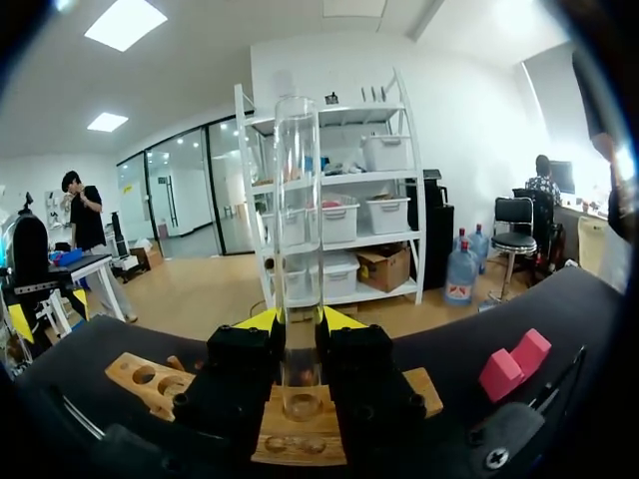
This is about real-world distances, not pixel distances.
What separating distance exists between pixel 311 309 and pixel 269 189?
4.156 ft

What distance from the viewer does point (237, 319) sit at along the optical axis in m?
1.59

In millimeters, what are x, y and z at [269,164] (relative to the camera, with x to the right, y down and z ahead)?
(-318, -582, 1723)

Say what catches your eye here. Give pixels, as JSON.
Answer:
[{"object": "wooden rack", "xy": [300, 434]}, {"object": "pink block", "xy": [514, 363]}, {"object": "clear glass test tube", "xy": [298, 231]}]

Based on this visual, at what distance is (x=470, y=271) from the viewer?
113.3cm

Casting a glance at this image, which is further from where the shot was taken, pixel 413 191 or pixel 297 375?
pixel 413 191

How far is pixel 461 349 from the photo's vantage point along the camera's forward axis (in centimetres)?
17.1

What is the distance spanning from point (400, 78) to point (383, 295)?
1.55 metres

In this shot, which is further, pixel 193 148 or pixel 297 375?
pixel 193 148

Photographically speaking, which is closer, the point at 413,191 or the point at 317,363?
the point at 317,363

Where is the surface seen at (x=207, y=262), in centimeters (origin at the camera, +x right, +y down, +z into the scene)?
(-159.9, 49.7, 312.4)

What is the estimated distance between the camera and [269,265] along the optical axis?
4.557ft

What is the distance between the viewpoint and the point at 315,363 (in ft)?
0.29

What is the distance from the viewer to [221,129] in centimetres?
299.8

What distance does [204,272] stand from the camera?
2702 millimetres

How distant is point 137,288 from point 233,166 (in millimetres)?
2414

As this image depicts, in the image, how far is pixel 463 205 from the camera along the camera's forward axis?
1.63 m

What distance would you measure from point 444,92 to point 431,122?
16.81 inches
